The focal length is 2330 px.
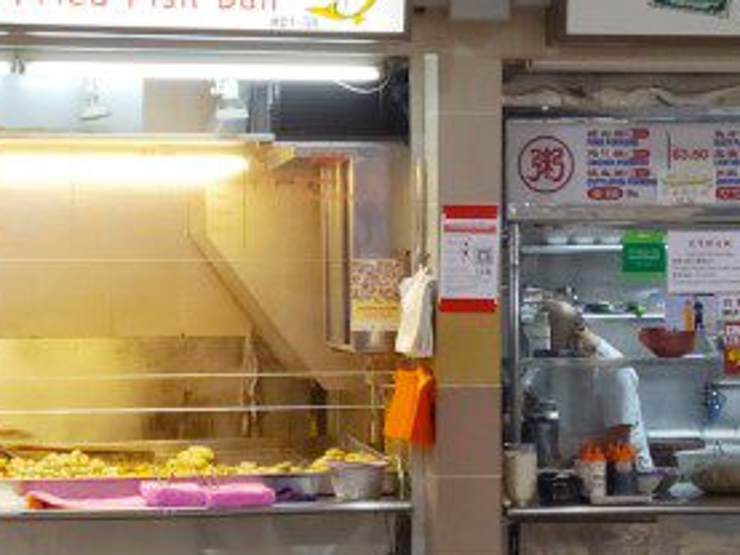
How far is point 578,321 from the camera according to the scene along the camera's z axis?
32.1 feet

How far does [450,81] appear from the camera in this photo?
9278 millimetres

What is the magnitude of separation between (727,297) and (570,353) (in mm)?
719

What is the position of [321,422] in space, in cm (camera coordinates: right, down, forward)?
(-21, 63, 1004)

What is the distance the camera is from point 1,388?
990 cm

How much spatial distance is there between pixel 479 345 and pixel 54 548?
187 cm

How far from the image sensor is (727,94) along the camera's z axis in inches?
380

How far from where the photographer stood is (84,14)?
8.74 metres

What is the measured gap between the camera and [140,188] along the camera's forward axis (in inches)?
391

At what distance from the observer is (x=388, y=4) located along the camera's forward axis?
8913 millimetres

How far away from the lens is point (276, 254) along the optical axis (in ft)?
33.1

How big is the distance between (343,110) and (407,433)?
5.65 ft

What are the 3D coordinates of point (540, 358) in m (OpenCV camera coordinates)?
(0.72, 0.34, 9.76)

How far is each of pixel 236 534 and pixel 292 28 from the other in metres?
2.06

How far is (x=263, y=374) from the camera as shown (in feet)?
33.5

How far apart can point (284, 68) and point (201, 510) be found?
180 centimetres

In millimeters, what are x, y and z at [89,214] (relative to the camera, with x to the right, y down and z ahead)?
(-1186, -264, 9915)

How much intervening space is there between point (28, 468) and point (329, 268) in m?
1.55
